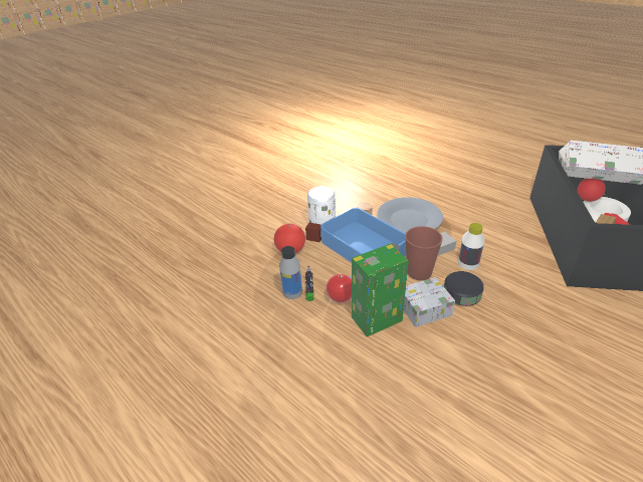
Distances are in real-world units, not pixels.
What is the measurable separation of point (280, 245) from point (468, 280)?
454 millimetres

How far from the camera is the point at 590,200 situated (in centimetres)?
119.4

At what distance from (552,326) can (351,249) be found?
469 mm

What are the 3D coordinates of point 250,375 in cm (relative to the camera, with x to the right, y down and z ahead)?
(-13.8, 26.1, 88.0)

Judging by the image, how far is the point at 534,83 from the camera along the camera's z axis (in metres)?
2.087

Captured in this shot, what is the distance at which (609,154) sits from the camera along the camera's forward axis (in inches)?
44.31

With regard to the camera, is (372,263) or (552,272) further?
(552,272)

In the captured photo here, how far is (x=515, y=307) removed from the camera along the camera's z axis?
0.991 metres

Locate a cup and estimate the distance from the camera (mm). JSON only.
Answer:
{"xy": [420, 255], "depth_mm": 1014}

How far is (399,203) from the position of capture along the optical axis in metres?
1.315

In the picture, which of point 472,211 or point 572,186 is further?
point 472,211

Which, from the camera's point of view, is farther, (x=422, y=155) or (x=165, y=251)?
(x=422, y=155)

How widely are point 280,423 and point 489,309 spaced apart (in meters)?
0.511

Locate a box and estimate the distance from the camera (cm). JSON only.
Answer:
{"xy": [427, 302], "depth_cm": 94.9}

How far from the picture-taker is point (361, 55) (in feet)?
8.388

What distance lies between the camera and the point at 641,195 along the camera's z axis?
1.191 m

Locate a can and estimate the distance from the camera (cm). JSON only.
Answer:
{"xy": [464, 287], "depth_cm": 99.7}

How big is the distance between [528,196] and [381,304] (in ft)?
2.334

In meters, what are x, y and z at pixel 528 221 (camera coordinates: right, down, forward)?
(0.571, -0.054, 1.242)

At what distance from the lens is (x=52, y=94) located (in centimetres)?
223.8
